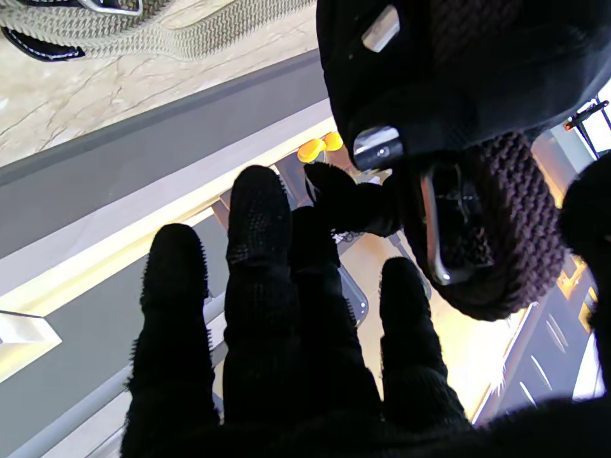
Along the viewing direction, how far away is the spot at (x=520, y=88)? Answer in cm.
I'd say 9.1cm.
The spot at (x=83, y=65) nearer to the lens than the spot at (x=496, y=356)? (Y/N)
Y
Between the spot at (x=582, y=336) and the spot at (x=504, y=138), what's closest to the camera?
That would be the spot at (x=504, y=138).
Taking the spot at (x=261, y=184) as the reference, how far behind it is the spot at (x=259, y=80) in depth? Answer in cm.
Approximately 44.1cm.
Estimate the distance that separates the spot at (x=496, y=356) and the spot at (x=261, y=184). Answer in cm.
I'd say 65.4cm.
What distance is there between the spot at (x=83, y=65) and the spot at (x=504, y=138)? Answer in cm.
Estimated: 33.0cm.
